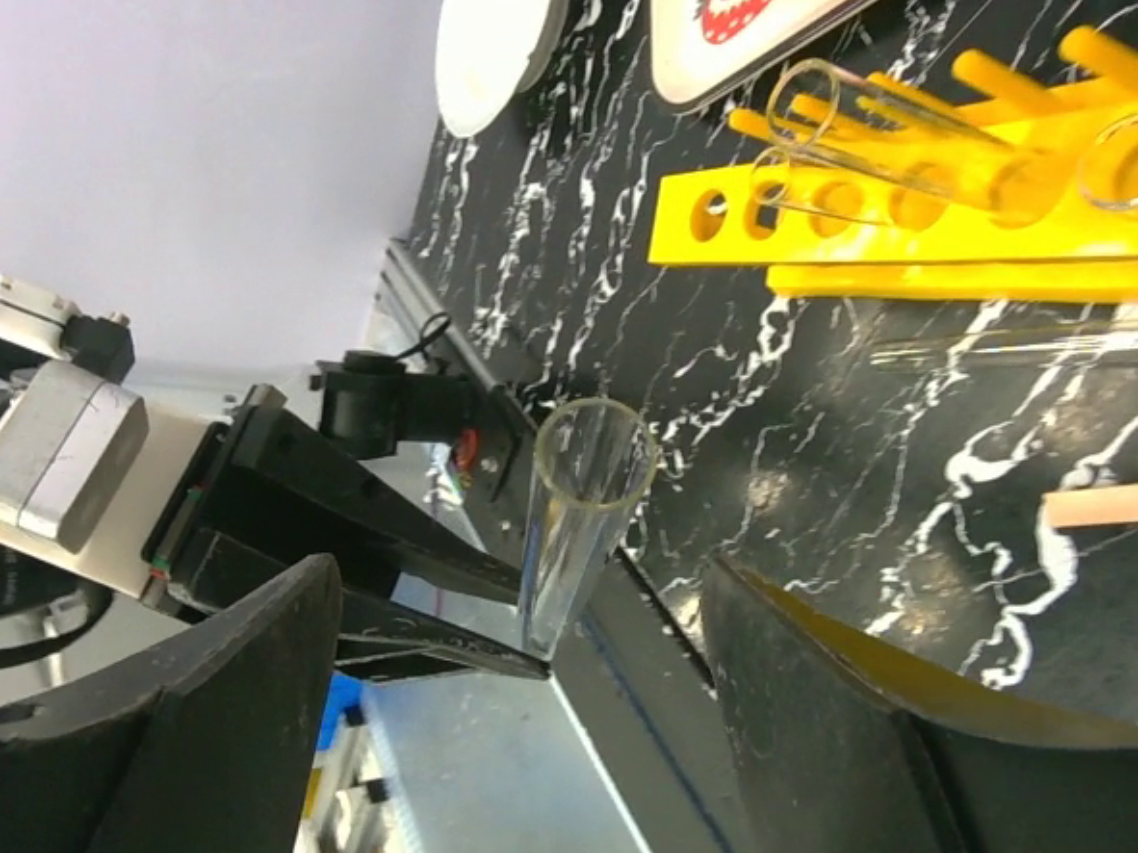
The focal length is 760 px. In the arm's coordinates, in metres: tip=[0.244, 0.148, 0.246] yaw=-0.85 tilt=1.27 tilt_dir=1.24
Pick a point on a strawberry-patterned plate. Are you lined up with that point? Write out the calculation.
Strawberry-patterned plate: pixel (707, 41)
Spot straight below the gripper: (1076, 552)
Gap right in the image ≈ -0.163 m
Gap up in the image ≈ 0.299 m
Image right, in the arm's axes = (cos(yaw), sin(yaw)) = (cos(-0.85), sin(-0.85)) = (0.660, -0.751)
Image up, in the arm's axes = (-sin(yaw), cos(yaw)) = (0.751, 0.660)
Move = gap right × image right + gap up × image up = -0.163 × (0.660, -0.751) + 0.299 × (0.751, 0.660) = (0.117, 0.320) m
New position = tip + move = (0.244, 0.148) + (0.117, 0.320) = (0.361, 0.468) m
Length of the move = √(0.117² + 0.320²) = 0.341 m
Lined up (within 0.02 m)? 0.341 ≥ 0.02, so no
